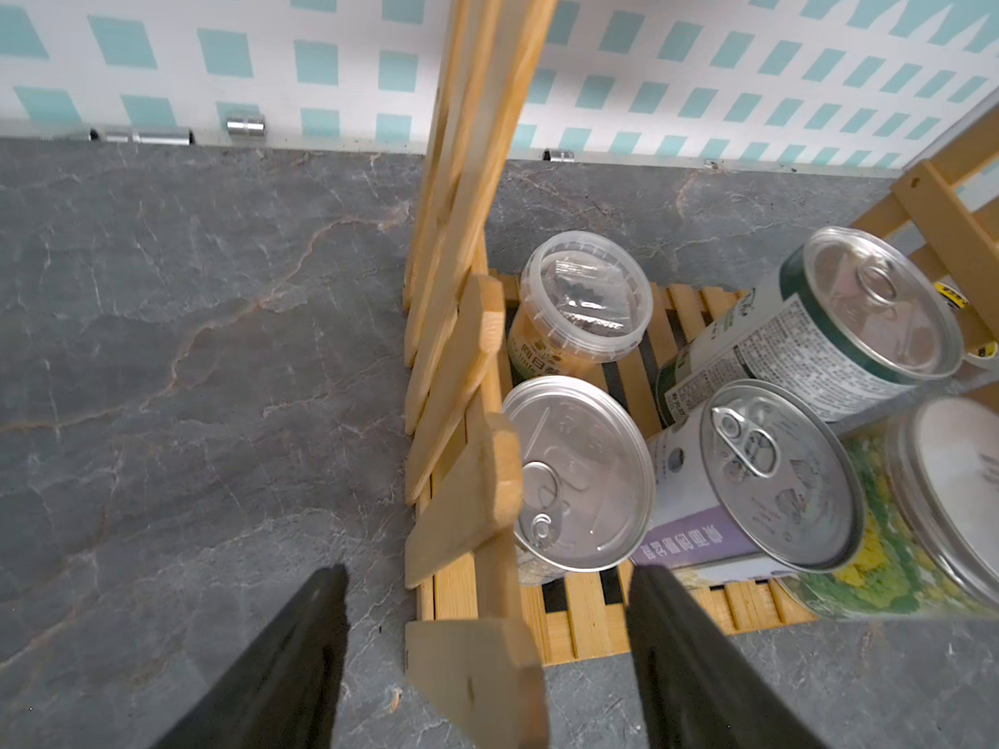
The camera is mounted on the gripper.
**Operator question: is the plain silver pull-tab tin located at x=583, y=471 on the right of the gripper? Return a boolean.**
True

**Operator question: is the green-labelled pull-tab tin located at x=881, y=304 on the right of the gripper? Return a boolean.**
True

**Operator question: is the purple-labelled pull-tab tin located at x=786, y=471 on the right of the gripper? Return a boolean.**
True

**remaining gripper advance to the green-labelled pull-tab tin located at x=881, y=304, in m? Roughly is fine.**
Approx. 0.12 m.

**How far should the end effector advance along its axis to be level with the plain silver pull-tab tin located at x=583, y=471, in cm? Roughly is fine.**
8 cm from the fingertips.

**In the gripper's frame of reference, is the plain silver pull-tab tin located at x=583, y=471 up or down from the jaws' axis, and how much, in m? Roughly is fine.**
The up/down offset of the plain silver pull-tab tin located at x=583, y=471 from the tool axis, in the gripper's frame, is 0.04 m down.

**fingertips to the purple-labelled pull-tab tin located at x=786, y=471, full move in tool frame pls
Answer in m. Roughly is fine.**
Shift 0.13 m to the right, 0.04 m down and 0.08 m forward.

